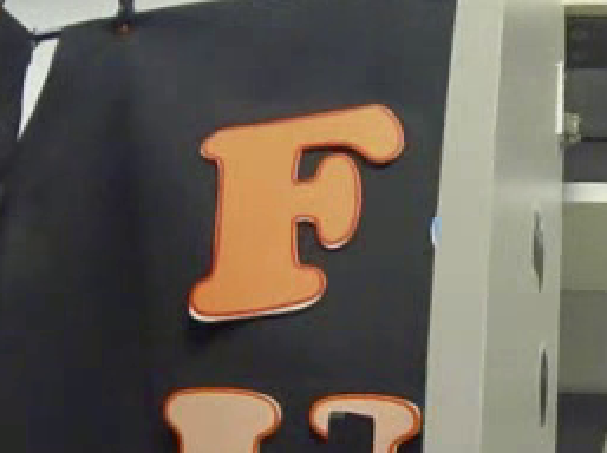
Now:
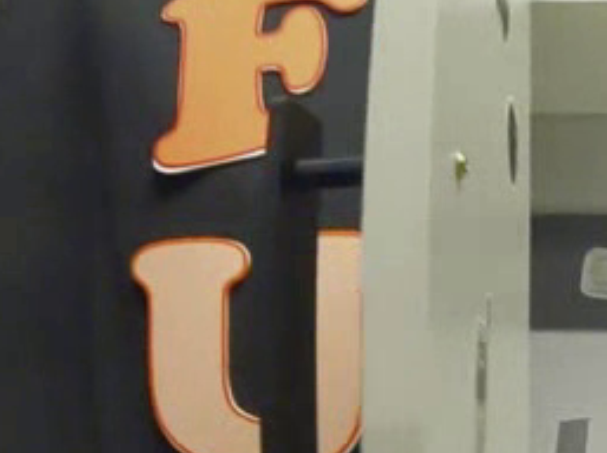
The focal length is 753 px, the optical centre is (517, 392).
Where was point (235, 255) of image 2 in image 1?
[266, 410]
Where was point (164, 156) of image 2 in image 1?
[199, 303]
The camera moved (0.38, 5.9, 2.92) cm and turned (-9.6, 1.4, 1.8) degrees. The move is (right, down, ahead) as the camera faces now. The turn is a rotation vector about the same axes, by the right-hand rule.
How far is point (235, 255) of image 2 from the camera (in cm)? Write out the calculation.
In image 1: (266, 410)
Lens distortion: too large to triangulate
Depth ~ 76.0 cm
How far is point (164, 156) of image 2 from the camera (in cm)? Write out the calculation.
In image 1: (199, 303)
Lens distortion: too large to triangulate
Depth ~ 75.7 cm
